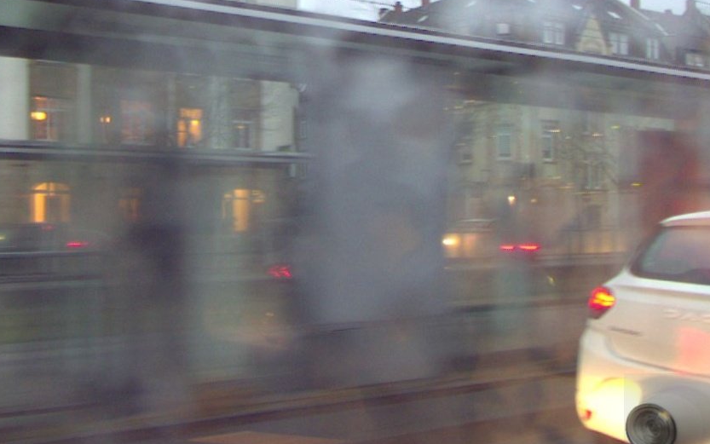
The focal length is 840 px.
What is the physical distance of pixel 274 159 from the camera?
571 centimetres

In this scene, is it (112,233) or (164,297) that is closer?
(112,233)

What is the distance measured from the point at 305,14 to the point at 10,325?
2691mm

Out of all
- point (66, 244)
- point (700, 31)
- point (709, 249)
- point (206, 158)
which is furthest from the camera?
point (700, 31)

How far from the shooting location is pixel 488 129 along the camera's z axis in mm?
6311

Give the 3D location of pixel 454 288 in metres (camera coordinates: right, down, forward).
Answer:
(0.71, 0.46, 6.29)

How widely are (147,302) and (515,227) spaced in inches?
161

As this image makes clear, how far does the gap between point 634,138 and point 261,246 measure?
13.7 feet

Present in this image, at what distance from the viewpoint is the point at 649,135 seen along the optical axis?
8.51 m

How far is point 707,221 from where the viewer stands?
13.1 ft

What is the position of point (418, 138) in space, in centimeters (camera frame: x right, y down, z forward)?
(45, -58, 621)

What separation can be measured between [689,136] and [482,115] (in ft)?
11.0

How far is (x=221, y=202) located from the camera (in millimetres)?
5330

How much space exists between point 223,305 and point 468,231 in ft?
6.34

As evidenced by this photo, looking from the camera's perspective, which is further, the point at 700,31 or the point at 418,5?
the point at 700,31

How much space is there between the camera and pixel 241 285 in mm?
5552

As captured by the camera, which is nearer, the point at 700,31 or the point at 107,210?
the point at 107,210

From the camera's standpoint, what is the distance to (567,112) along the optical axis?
7216 millimetres

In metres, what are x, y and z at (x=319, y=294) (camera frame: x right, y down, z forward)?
(-0.25, 0.47, 5.69)

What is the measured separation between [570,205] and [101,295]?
4.09m

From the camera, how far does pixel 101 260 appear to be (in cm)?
478

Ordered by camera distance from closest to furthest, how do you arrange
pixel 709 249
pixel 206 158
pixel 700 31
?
pixel 709 249 → pixel 206 158 → pixel 700 31

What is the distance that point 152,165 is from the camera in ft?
17.8
